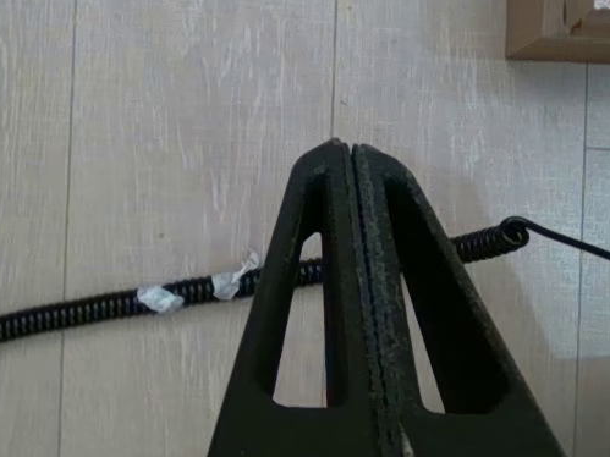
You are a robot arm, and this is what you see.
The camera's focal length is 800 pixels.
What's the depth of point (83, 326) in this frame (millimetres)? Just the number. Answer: 625
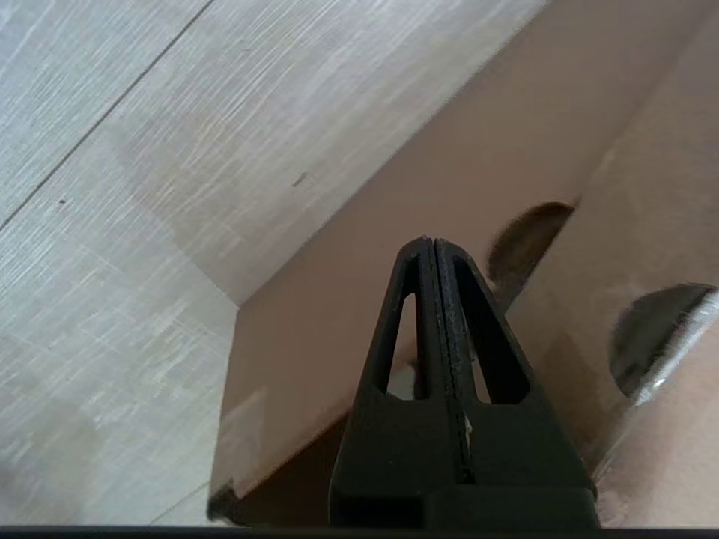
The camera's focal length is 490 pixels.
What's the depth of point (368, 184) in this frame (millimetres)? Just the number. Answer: 253
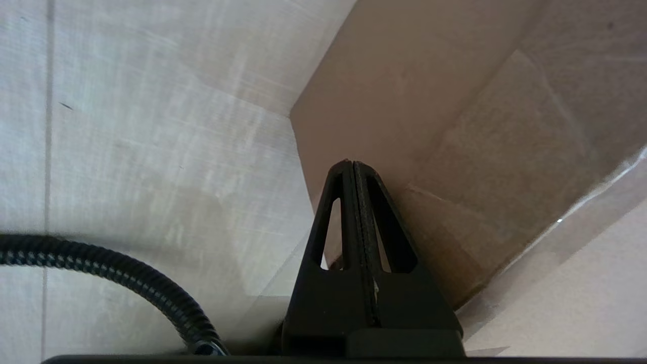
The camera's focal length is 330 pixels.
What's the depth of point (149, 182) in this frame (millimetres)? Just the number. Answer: 235
